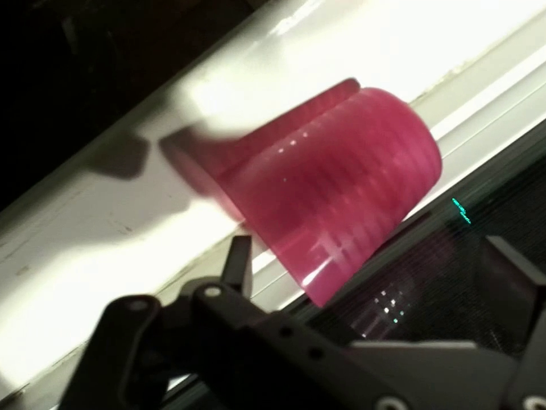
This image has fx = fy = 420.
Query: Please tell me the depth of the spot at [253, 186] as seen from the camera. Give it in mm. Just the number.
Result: 170
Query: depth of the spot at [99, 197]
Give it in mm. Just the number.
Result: 188
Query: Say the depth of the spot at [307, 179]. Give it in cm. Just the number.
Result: 16.8
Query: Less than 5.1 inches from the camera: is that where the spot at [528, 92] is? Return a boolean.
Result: false
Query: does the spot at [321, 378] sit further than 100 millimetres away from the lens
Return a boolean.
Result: false
